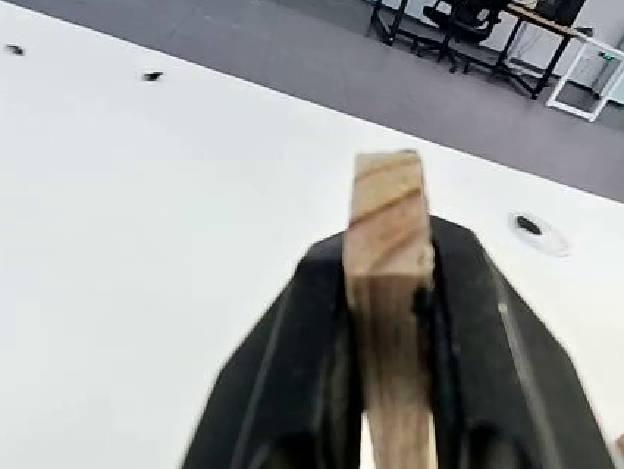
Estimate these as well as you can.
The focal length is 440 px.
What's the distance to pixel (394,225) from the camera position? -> ~71 millimeters
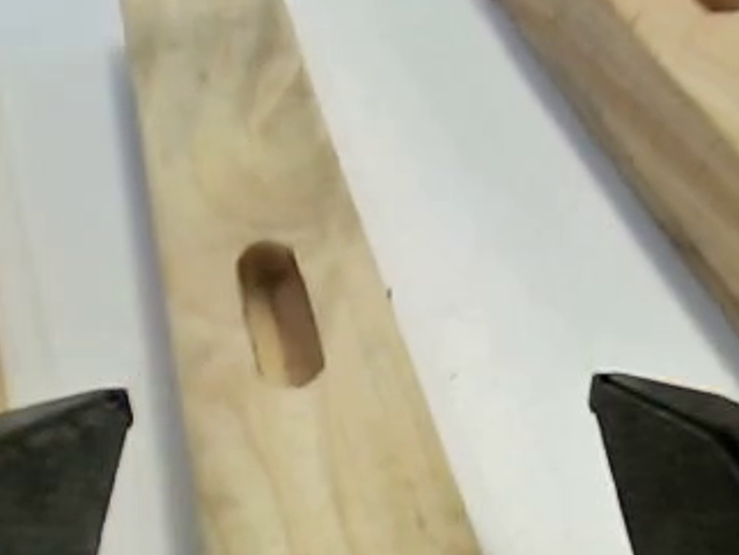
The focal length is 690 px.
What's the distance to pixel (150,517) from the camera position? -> ~127 millimeters
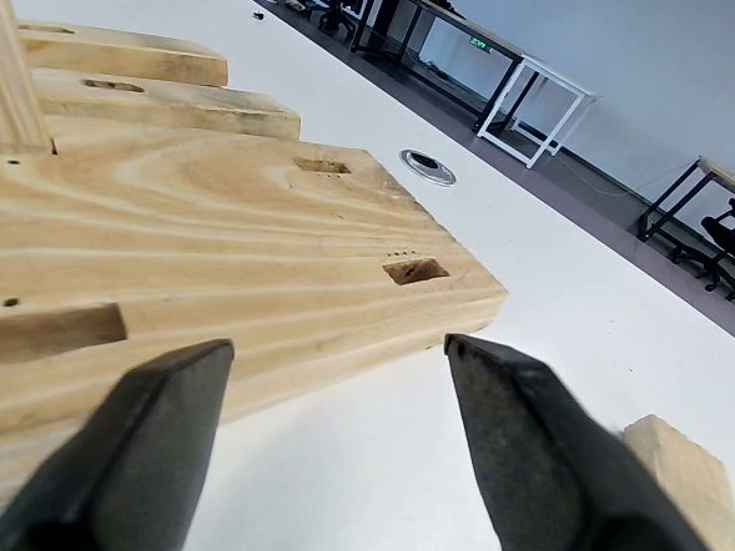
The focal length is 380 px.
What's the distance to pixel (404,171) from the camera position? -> ~352 millimeters
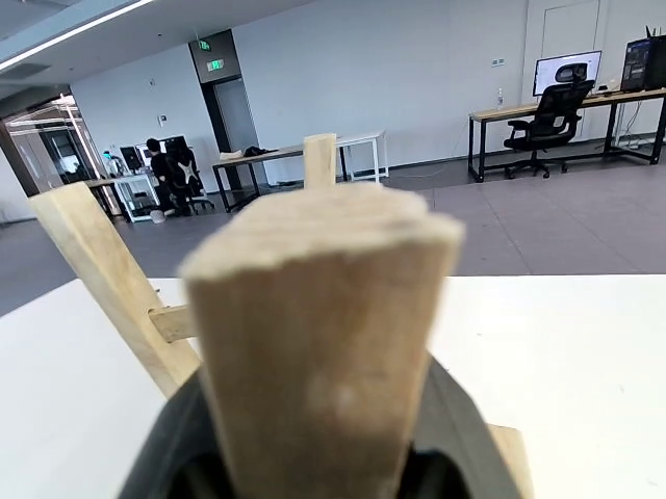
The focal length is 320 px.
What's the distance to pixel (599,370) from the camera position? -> ~278 millimeters
